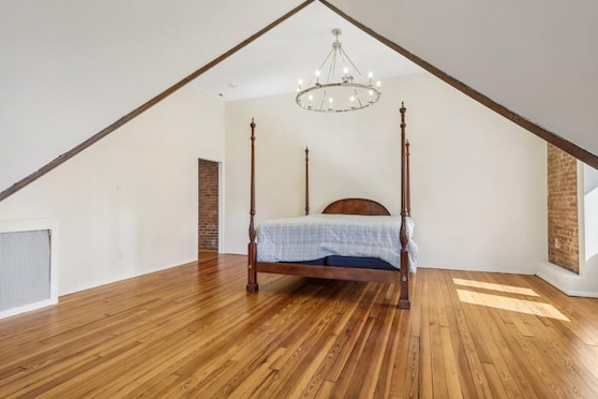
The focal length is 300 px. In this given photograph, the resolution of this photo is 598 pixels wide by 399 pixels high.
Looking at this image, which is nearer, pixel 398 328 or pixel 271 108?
pixel 398 328

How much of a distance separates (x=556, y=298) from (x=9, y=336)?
5.13 m

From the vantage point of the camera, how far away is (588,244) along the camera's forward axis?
3.26 m

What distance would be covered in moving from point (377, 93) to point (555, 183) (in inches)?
108

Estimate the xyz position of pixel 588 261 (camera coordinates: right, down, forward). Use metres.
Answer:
(3.15, 0.67, 3.25)

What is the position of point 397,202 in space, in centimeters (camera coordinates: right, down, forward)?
(159, 4, 489)

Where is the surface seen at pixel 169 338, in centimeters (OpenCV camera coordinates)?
(-100, 108, 241)

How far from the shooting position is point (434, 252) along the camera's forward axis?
4.70 metres

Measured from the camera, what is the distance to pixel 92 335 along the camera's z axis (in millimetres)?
2483

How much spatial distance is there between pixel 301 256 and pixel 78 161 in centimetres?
288

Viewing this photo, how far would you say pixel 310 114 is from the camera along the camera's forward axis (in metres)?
5.50

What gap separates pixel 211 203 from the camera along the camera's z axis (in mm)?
6521

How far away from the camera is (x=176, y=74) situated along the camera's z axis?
2.40 metres

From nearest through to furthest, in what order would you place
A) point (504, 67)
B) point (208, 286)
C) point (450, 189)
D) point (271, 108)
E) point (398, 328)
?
point (504, 67) < point (398, 328) < point (208, 286) < point (450, 189) < point (271, 108)

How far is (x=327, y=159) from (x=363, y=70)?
61.0 inches

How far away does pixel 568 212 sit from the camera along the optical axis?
3.61 m

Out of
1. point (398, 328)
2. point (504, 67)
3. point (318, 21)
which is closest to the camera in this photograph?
point (504, 67)

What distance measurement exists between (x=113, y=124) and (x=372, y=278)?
2739 mm

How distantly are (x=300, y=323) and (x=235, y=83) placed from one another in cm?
403

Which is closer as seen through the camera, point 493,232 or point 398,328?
point 398,328

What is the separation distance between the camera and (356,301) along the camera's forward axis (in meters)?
3.27

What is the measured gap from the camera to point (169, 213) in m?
4.99
